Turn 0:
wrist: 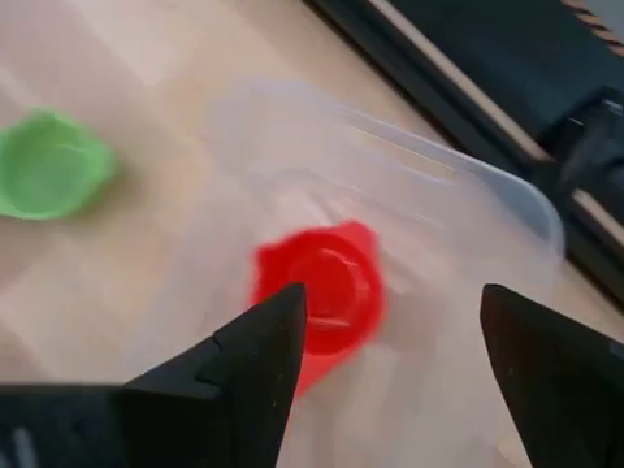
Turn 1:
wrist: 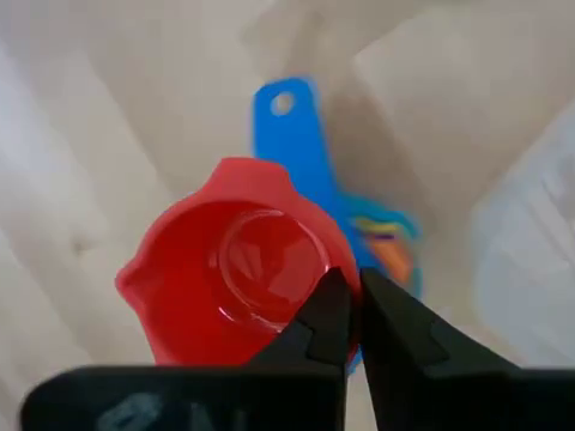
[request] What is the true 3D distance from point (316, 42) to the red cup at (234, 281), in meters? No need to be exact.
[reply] Approx. 0.15 m.
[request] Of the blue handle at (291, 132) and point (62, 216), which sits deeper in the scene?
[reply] Point (62, 216).
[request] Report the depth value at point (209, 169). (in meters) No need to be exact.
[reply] Approx. 0.25 m.
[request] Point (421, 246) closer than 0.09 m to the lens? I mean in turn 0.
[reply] No.
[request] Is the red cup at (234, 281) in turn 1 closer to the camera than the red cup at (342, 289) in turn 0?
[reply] Yes.
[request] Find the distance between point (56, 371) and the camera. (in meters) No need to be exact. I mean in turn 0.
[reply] Approx. 0.23 m.
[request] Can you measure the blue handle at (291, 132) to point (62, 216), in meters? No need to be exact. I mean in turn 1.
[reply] Approx. 0.20 m.
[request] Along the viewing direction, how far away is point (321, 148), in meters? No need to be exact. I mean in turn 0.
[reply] Approx. 0.24 m.
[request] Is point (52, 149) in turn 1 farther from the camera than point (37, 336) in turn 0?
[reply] Yes.
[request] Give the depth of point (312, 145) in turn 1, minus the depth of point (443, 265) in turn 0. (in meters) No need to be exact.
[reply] -0.06 m.
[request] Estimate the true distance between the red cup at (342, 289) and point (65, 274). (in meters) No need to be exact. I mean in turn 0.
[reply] Approx. 0.15 m.
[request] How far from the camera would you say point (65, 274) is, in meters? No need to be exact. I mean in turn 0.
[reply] Approx. 0.24 m.
